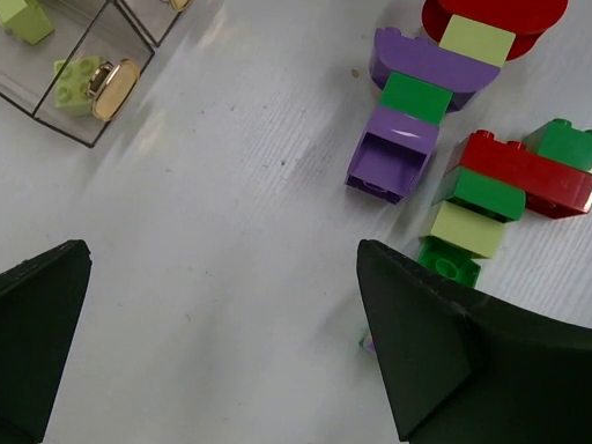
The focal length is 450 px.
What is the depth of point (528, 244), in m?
0.247
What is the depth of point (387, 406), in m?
0.248
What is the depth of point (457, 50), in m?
0.223
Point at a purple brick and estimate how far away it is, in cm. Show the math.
Pixel: (397, 145)
Edge pixels: (360, 142), (424, 168)
Apparent size = √((424 − 360)² + (168 − 142)²) = 69 px
Real size ≈ 3.2 cm
Depth = focal length × real size / apparent size = 450 × 3.2 / 69 = 20.9 cm
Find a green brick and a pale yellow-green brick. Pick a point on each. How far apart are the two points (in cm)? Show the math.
Green brick: at (412, 96), depth ≈ 22.4 cm
Pale yellow-green brick: at (483, 43), depth ≈ 22.2 cm
Difference across the image ≈ 4.4 cm
Depth difference = 22.4 − 22.2 = 0.2 cm
Total distance = √(difference across the image² + depth difference²) = √(4.4² + 0.2²) = 4.4 cm
